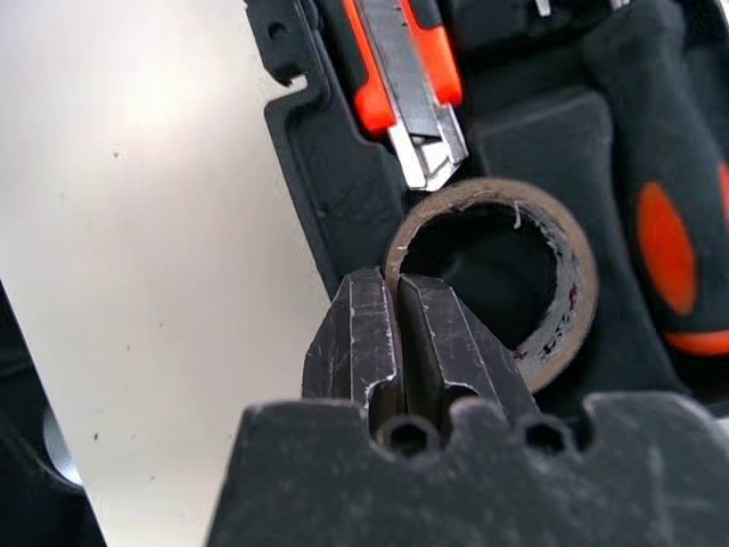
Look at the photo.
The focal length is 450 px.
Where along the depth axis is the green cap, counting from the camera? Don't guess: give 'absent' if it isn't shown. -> absent
Where in the image do you see a tape roll, and how far from the camera (in centimetres)? Don't guess: give 'absent' if it isn't shown. -> <501, 279>, 11.2 centimetres
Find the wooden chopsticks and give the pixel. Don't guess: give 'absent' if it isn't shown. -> absent
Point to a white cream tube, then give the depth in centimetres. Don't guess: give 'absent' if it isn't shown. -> absent
